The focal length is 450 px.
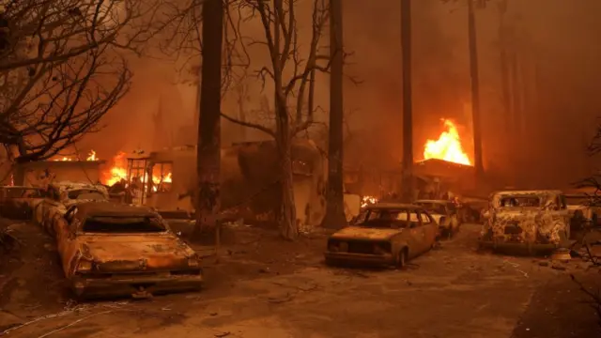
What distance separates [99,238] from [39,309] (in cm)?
147

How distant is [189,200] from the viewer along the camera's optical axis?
19688 millimetres

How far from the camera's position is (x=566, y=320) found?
5.82m

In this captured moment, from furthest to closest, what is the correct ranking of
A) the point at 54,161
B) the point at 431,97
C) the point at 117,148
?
the point at 431,97
the point at 117,148
the point at 54,161

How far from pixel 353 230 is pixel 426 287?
277 centimetres

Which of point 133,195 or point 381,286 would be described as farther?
point 133,195

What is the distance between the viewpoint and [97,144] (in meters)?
44.2

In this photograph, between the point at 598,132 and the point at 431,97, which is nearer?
the point at 598,132

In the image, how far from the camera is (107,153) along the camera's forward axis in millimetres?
44406

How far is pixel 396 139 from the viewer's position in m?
54.5

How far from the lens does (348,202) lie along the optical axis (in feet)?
71.7

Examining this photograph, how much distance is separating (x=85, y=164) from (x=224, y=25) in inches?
765

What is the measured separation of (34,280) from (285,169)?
7.72 meters

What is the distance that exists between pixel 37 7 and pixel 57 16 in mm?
678

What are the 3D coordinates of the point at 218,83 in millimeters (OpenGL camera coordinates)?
(-2464, 2576, -13531)

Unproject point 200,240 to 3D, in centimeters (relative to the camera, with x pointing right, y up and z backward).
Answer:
(-282, -202, -1270)

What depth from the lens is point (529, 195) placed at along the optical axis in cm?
1257

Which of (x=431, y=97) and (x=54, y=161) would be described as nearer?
(x=54, y=161)

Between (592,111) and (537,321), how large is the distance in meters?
50.1

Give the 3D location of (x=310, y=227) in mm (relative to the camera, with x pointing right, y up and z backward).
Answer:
(395, -2351, -18078)

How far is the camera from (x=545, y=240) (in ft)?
37.8

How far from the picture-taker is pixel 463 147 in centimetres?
5091

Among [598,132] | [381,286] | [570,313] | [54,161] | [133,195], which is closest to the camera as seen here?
[598,132]
